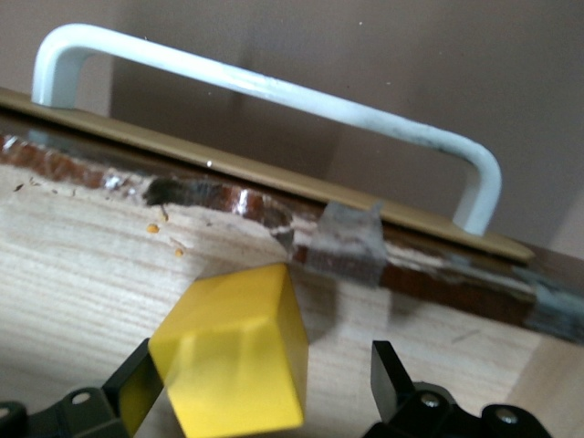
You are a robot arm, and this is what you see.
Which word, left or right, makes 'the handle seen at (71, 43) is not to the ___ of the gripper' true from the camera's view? right
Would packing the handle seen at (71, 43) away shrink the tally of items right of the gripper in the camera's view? no
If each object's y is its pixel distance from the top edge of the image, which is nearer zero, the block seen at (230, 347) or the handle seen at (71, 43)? the handle
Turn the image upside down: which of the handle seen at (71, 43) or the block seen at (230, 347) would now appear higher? the block
